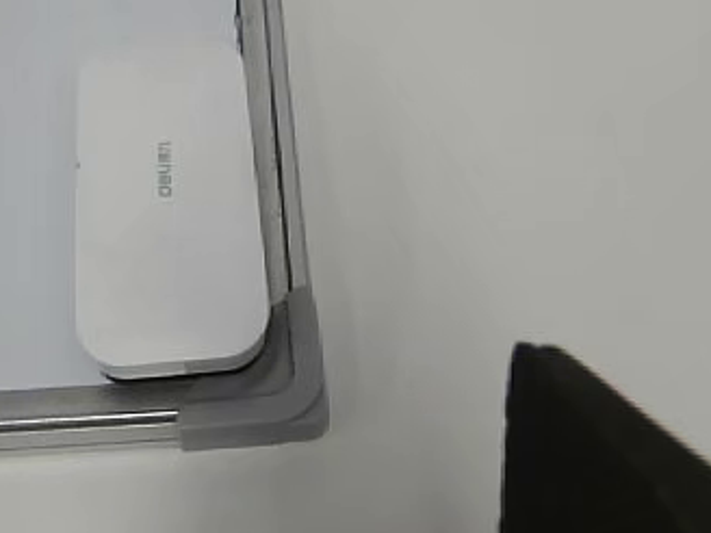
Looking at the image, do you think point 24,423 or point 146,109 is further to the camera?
point 146,109

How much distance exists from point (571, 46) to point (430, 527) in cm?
20.4

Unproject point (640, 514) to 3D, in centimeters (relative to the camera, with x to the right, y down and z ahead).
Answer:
(2.3, 2.0, 9.1)

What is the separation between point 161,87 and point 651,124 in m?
0.185

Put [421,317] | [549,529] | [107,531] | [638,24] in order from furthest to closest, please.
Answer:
[638,24]
[421,317]
[107,531]
[549,529]

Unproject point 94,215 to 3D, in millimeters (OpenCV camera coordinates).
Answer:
(-89, -17, 356)

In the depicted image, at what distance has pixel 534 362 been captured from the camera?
0.383 ft

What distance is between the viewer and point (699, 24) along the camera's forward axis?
439 mm

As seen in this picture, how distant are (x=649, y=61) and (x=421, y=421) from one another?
180 mm

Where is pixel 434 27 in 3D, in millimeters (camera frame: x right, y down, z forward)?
(32, -98, 434)

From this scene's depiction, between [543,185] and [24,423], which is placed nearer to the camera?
[24,423]

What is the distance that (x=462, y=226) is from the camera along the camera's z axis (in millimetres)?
385

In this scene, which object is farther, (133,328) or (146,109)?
(146,109)

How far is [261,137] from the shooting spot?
39.1cm

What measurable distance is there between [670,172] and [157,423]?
0.677 ft

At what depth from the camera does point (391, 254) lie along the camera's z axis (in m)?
0.378

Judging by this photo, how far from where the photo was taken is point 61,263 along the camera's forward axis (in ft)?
1.188

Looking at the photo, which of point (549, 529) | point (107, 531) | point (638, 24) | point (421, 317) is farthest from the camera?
point (638, 24)

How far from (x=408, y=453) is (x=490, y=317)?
57mm

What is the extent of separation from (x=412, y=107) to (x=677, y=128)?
9.7 centimetres

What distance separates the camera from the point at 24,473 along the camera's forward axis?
0.330 metres

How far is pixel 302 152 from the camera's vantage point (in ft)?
1.304

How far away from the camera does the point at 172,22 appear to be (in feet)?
1.384
